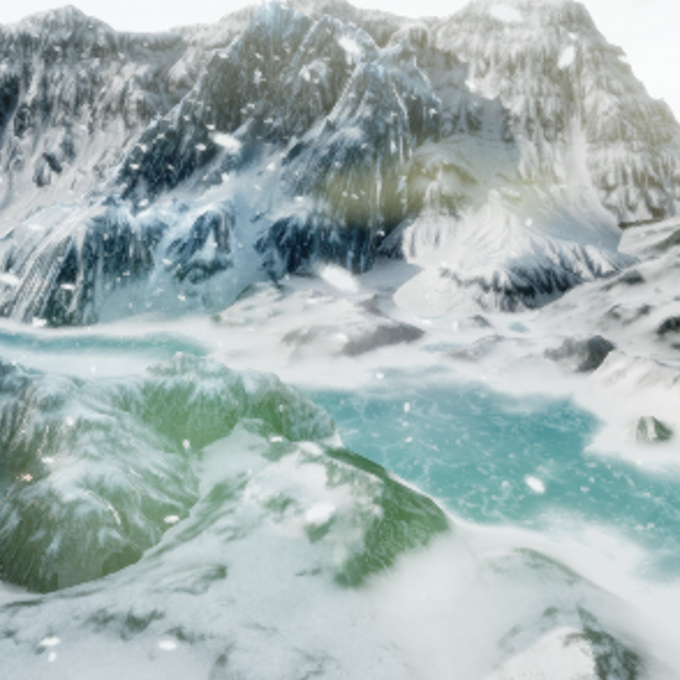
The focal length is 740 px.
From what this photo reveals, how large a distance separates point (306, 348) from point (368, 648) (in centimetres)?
503

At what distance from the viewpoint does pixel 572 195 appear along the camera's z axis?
559 inches

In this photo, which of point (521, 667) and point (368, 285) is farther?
point (368, 285)

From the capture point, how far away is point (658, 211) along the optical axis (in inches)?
543

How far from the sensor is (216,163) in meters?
14.3

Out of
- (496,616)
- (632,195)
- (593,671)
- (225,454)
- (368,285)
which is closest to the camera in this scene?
(593,671)

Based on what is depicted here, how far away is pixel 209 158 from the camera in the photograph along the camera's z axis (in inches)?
574

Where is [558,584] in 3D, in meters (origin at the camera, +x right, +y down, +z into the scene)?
(1.33, 1.45, 4.49)

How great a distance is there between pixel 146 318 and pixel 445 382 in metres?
4.28

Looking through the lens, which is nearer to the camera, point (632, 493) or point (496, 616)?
point (496, 616)

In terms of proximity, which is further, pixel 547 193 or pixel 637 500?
pixel 547 193

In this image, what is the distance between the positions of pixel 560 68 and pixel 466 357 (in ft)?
33.0

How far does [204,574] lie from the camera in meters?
4.61

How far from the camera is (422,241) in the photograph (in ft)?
42.3

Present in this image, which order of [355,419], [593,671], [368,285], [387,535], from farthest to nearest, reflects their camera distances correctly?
[368,285] > [355,419] > [387,535] > [593,671]

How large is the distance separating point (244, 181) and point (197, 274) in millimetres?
3161

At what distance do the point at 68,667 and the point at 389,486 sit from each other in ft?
6.77

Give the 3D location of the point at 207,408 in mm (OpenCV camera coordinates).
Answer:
(-1019, 505, 6165)

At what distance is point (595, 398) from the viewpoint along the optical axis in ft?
24.5

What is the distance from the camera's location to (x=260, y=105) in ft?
50.4

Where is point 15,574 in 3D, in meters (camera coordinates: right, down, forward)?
(-1.86, 1.33, 4.80)

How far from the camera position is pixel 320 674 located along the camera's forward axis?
12.8 feet

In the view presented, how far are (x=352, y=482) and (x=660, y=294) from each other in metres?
5.80
